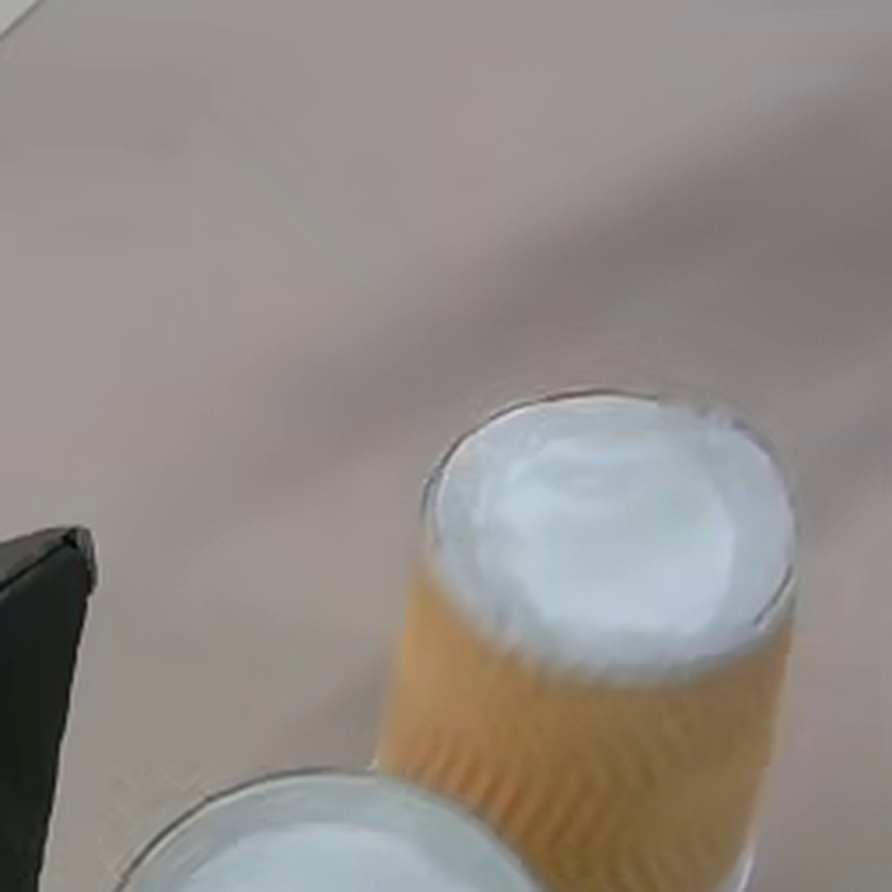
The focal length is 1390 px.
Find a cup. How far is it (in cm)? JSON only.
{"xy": [585, 687], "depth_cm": 18.4}
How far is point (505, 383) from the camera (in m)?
0.33
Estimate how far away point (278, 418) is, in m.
0.32
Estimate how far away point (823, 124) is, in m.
0.42
